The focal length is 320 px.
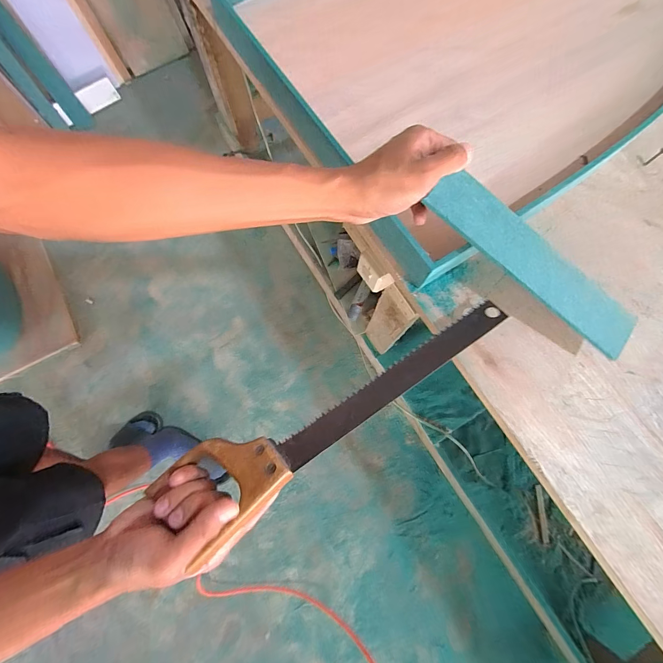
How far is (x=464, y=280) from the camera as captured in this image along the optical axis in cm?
37.6

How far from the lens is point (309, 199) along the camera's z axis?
0.28 metres

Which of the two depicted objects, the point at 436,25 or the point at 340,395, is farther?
the point at 340,395

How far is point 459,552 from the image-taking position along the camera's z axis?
3.335 ft

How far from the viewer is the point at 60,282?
1208 millimetres

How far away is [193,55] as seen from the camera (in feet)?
4.71

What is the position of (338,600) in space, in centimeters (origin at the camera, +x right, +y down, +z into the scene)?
(2.0, 81.4, 98.0)

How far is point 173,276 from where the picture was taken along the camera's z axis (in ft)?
4.02

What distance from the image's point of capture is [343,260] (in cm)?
101.3

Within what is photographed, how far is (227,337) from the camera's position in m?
1.18

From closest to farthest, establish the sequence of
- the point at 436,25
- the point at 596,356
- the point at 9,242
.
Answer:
the point at 596,356 < the point at 436,25 < the point at 9,242

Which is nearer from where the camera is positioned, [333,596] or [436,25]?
[436,25]

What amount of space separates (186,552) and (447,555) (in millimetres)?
1040

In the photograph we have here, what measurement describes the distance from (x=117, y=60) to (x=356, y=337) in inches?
64.87

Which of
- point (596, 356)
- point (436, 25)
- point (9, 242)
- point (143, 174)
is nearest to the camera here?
point (143, 174)

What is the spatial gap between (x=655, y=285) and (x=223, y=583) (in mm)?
1215

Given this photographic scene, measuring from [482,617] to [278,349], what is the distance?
103.9 cm

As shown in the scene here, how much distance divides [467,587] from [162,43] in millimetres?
2351

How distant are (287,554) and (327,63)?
1.20 m

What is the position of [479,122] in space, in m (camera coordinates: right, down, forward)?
(0.185, -0.260, 0.404)

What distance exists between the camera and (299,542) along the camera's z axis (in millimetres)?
1014

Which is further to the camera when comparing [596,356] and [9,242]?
[9,242]

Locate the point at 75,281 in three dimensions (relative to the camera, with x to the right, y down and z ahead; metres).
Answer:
(-0.955, -0.186, 1.208)
